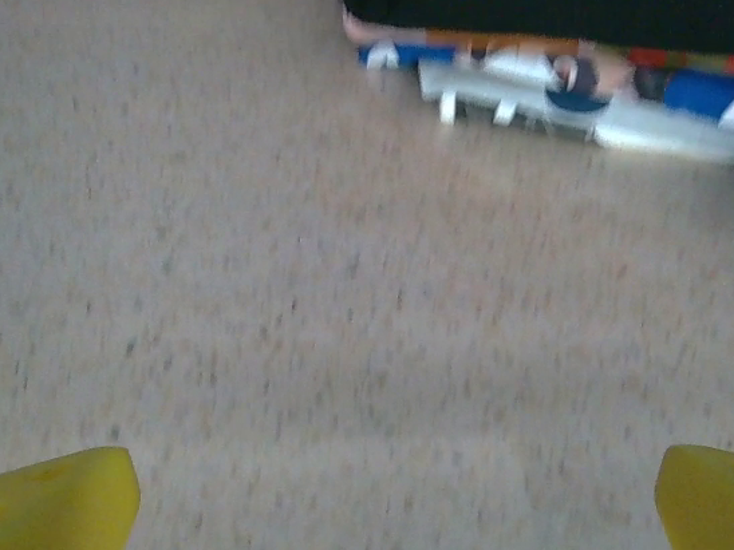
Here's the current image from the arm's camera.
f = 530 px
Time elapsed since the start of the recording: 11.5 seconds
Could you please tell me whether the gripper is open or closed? It is open.
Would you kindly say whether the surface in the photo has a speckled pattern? Yes, the surface is speckled.
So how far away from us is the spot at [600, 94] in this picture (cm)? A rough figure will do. about 22 centimetres
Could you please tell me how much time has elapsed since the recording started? 11.5 seconds have elapsed since the recording started.
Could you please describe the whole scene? The camera looks down at a pale, speckled surface, with a yellow gripper finger at each lower corner. At the upper right, partly out of view, is a dark item with a multicoloured edge in blue, white, orange and other colours. The image is somewhat blurry, and most of the surface is bare.
